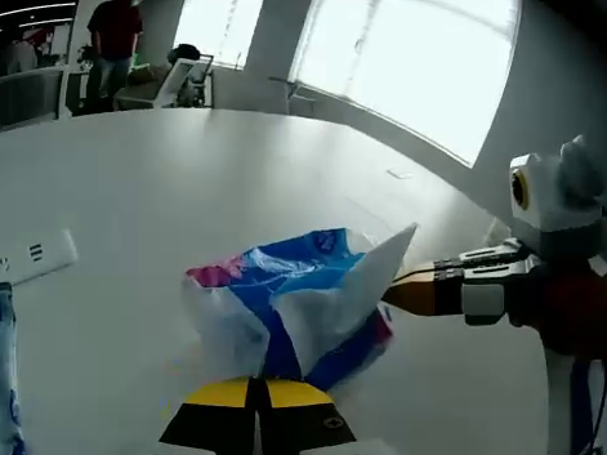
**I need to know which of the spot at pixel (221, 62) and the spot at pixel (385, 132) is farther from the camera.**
the spot at pixel (221, 62)

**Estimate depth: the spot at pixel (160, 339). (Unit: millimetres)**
164 mm

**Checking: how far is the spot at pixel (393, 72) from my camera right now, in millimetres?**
1945 mm

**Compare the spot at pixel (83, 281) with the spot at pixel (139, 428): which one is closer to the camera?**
the spot at pixel (139, 428)

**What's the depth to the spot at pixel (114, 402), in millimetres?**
112 mm

